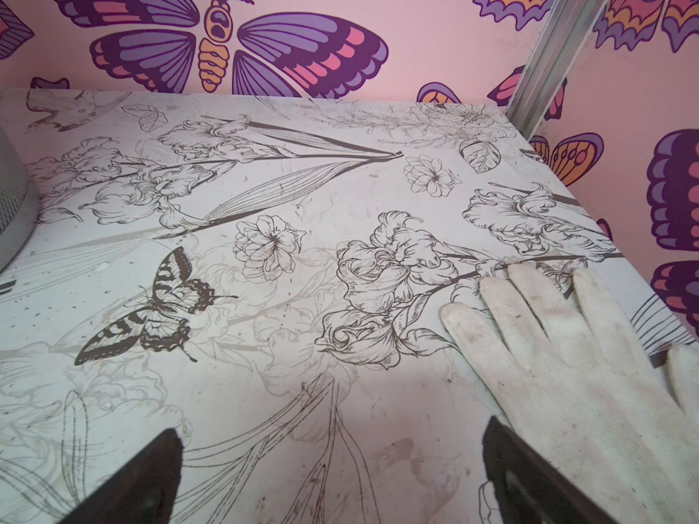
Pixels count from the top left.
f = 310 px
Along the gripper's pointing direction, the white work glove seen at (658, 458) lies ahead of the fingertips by 4.2 cm.
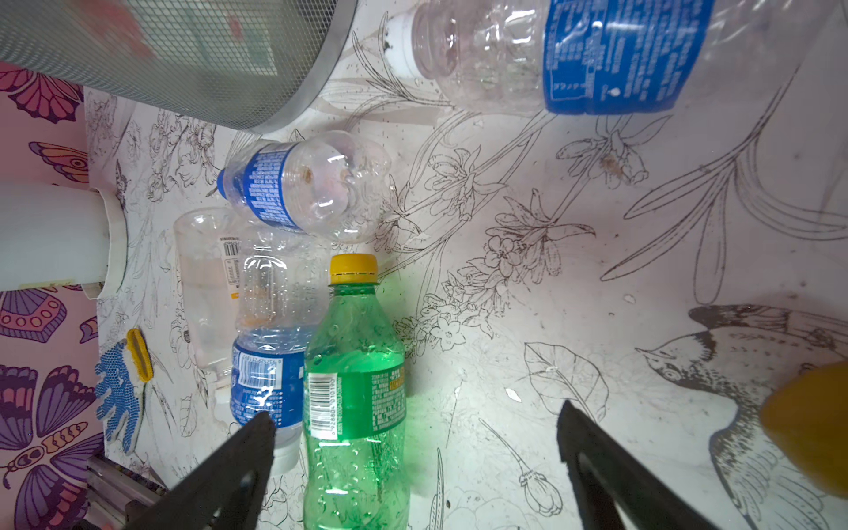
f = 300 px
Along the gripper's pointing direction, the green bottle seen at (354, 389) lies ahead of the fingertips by 5.3 cm.
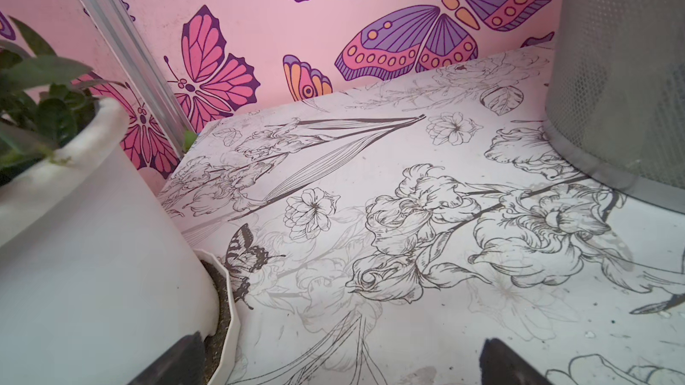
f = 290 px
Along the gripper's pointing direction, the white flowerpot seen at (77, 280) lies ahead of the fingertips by 2.5 cm.
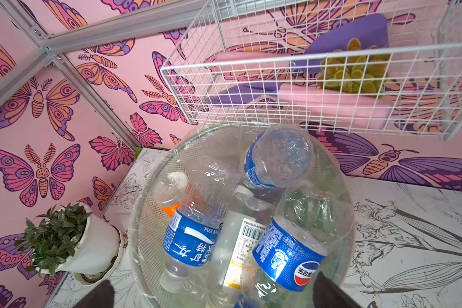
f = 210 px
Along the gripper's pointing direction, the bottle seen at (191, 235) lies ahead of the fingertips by 12.0 cm.
